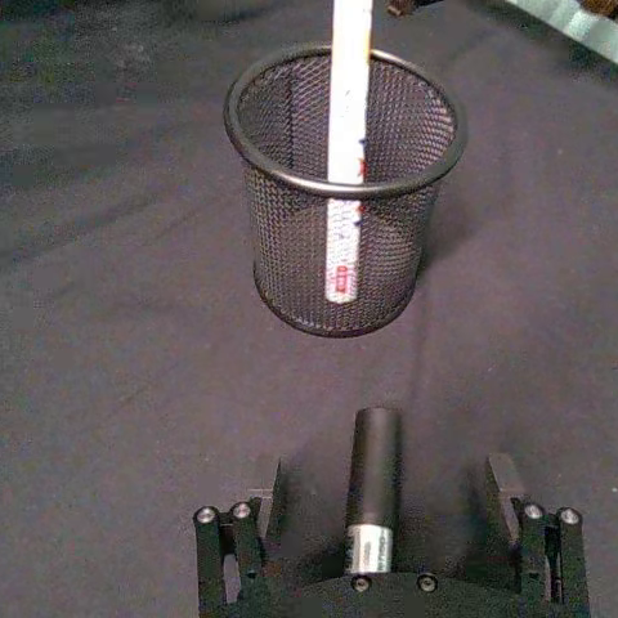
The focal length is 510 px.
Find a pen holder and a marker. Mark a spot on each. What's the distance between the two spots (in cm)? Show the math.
Pen holder: at (287, 246), depth ~ 19.8 cm
Marker: at (348, 104), depth ~ 20.1 cm
Offset across the image ~ 6.1 cm
Depth offset = 20.1 - 19.8 = 0.3 cm
Total distance = sqrt(offset across the image**2 + depth offset**2) = sqrt(6.1**2 + 0.3**2) = 6.1 cm
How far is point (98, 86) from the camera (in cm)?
33.2
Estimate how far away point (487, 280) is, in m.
0.268
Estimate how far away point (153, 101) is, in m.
0.329
